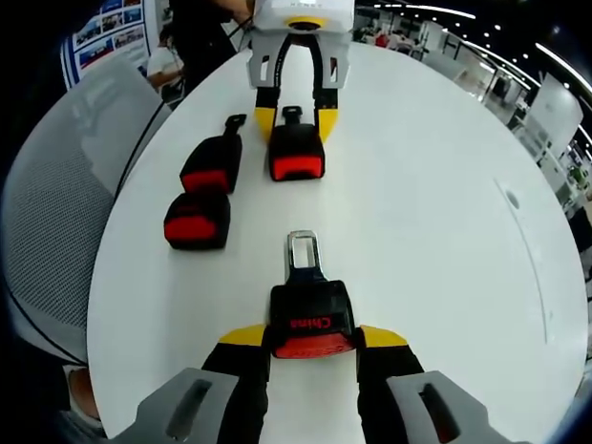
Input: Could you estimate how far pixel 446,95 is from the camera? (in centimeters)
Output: 45.9 cm
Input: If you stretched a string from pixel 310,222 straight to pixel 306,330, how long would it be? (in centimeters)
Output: 9.4 cm
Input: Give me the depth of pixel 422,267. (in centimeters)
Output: 15.0 cm
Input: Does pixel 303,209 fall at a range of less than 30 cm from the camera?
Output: yes
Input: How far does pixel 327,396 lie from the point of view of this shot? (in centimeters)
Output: 10.0 cm
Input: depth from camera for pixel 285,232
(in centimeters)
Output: 16.8 cm
